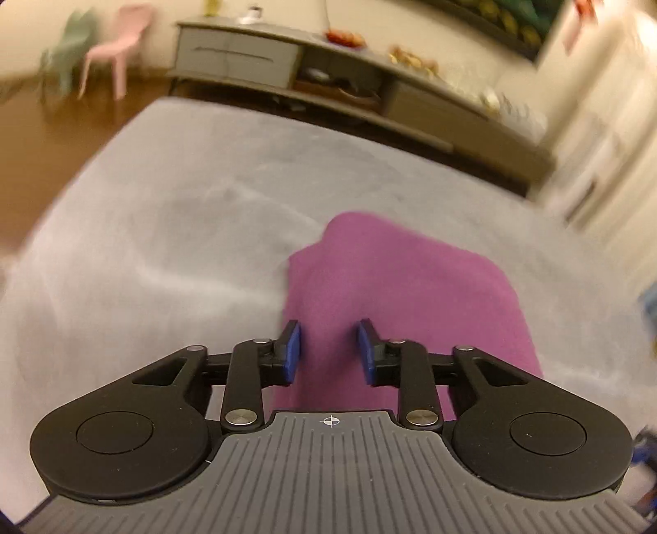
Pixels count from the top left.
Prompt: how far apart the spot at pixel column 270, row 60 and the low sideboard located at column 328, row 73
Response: 0.41 metres

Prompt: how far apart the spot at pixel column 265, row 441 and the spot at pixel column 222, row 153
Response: 0.40 metres

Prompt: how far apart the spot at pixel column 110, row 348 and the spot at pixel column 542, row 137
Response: 2.47 metres

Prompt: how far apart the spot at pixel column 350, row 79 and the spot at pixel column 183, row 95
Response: 0.94 metres

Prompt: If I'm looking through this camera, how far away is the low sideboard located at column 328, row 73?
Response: 1.51 metres

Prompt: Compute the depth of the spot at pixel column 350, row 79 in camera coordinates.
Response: 1.52 metres

